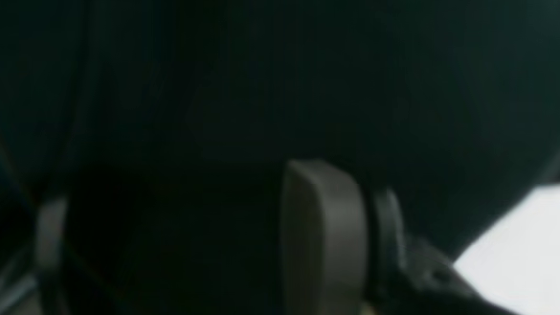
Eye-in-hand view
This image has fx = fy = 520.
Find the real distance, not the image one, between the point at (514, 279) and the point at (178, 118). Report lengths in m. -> 0.13 meters
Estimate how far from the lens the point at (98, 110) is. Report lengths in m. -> 0.10 meters
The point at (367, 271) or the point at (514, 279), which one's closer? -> the point at (367, 271)
